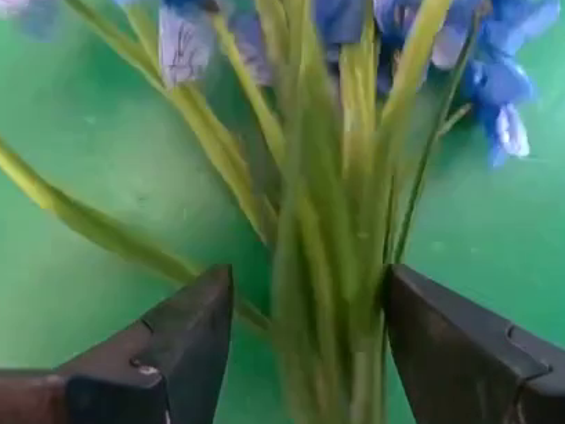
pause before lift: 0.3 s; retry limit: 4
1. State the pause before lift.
The pause before lift is 0.3 s.
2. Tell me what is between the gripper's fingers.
a bunch of green stems
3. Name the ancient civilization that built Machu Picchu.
the Inca
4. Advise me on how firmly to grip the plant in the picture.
gently, to avoid crushing it
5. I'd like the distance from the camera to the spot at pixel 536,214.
13.1 cm
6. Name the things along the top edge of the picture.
blue-purple flowers
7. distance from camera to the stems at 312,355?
10.8 cm
